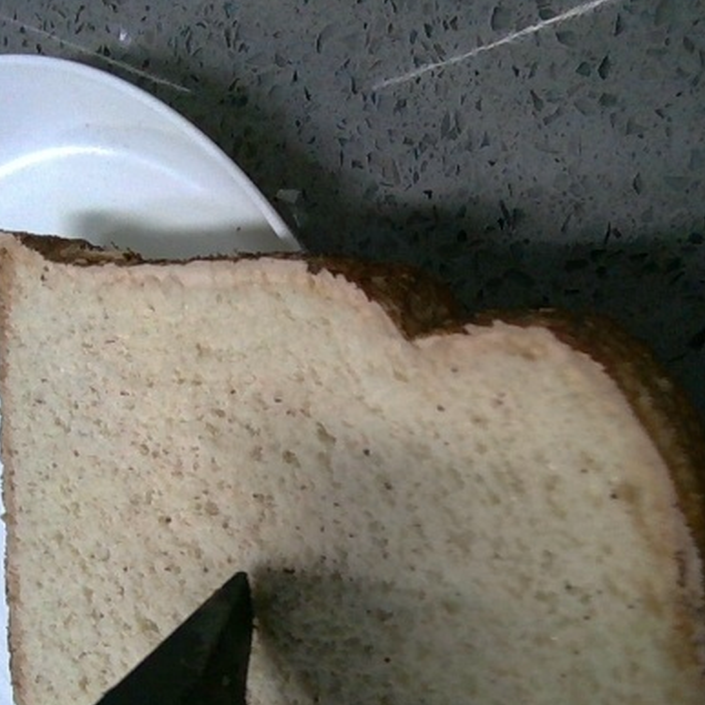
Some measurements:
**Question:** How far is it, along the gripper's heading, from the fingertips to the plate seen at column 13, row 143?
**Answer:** About 7.8 cm

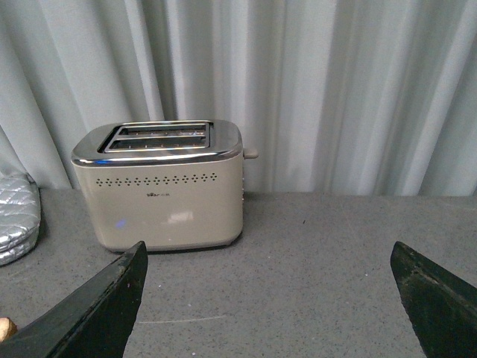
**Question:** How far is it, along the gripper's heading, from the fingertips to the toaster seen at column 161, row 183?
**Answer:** About 29.0 cm

